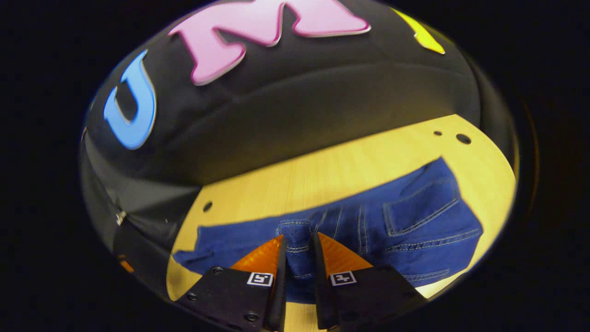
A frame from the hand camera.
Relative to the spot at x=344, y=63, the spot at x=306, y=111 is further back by 9.6 cm.
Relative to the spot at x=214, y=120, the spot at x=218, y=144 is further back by 6.0 cm.
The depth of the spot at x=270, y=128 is 32.5 cm.
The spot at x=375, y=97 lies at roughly 26.9 cm from the camera.
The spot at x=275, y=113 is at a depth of 29.2 cm.
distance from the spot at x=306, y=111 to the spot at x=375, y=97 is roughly 17.2 cm
